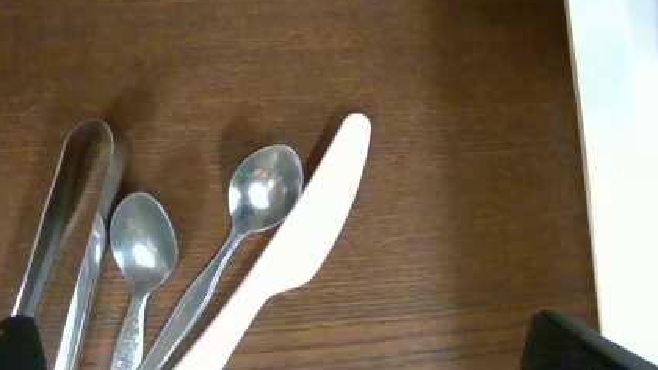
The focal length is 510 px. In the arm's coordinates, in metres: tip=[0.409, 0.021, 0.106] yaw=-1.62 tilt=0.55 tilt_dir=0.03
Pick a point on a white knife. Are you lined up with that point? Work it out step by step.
White knife: at (296, 251)
Where the gripper would land: (296, 270)
Error right in the picture ≈ 0.001 m
Error up in the picture ≈ 0.008 m
Picture right, in the arm's axes = (cos(yaw), sin(yaw)) = (cos(-1.62), sin(-1.62)) = (-0.049, -0.999)
Picture up, in the arm's axes = (-sin(yaw), cos(yaw)) = (0.999, -0.049)
Move = error right × picture right + error up × picture up = 0.001 × (-0.049, -0.999) + 0.008 × (0.999, -0.049) = (0.008, -0.001) m
Goal = tip + move = (0.409, 0.021) + (0.008, -0.001) = (0.417, 0.020) m
Distance to move = √(0.008² + (-0.001)²) = 0.008 m
Lined up (within 0.02 m)? 0.008 < 0.02, so yes
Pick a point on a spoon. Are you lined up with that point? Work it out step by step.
Spoon: at (140, 232)
Where the gripper would land: (296, 270)
Error right in the picture ≈ -0.059 m
Error up in the picture ≈ 0.016 m
Picture right, in the arm's axes = (cos(yaw), sin(yaw)) = (cos(-1.62), sin(-1.62)) = (-0.049, -0.999)
Picture up, in the arm's axes = (-sin(yaw), cos(yaw)) = (0.999, -0.049)
Move = error right × picture right + error up × picture up = -0.059 × (-0.049, -0.999) + 0.016 × (0.999, -0.049) = (0.019, 0.058) m
Goal = tip + move = (0.409, 0.021) + (0.019, 0.058) = (0.428, 0.079) m
Distance to move = √(0.019² + 0.058²) = 0.061 m
Lined up (within 0.02 m)? 0.061 ≥ 0.02, so no
